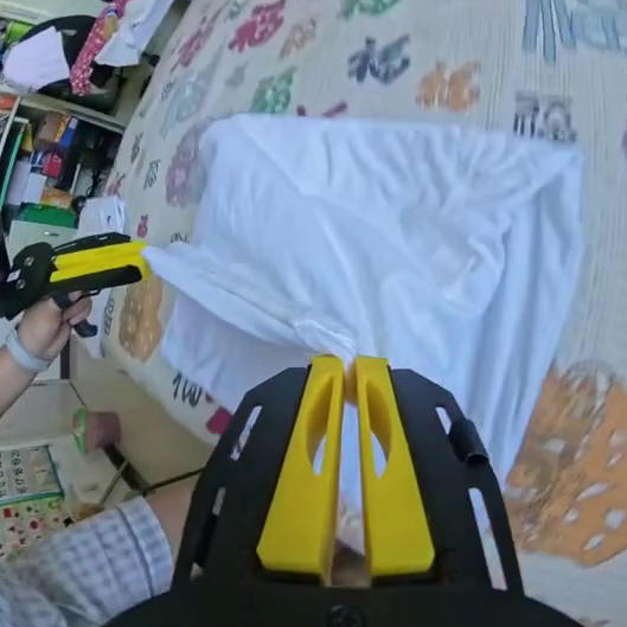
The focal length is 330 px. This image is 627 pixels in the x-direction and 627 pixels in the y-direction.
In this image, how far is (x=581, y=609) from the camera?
0.149 meters

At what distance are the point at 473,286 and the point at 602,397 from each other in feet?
0.425

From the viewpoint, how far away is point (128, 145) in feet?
2.598

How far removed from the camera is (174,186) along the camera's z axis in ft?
1.875

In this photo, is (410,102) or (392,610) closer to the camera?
(392,610)

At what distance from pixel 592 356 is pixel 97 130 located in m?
2.716

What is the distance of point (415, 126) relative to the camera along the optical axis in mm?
294

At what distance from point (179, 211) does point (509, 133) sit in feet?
1.632

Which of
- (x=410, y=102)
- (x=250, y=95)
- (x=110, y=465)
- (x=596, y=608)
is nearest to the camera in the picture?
(x=596, y=608)

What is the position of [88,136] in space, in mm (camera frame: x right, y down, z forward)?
(-1530, -1235, 1869)

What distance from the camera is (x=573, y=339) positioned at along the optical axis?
198mm

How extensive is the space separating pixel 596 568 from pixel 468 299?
253 mm

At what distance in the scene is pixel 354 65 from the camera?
34.9 centimetres

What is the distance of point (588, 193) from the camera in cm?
19.9

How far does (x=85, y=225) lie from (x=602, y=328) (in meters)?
1.014

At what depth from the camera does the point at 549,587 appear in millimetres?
172

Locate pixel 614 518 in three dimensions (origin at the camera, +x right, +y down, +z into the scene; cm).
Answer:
(22.9, 14.8, 15.4)

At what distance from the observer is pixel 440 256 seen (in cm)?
25.3

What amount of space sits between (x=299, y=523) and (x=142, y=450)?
6.673 ft

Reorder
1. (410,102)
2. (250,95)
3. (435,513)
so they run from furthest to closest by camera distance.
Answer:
(250,95), (410,102), (435,513)

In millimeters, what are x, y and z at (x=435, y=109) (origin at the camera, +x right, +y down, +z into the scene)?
(110, -202, 284)

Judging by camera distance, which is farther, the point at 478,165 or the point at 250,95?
the point at 250,95

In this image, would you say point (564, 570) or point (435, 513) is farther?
point (564, 570)
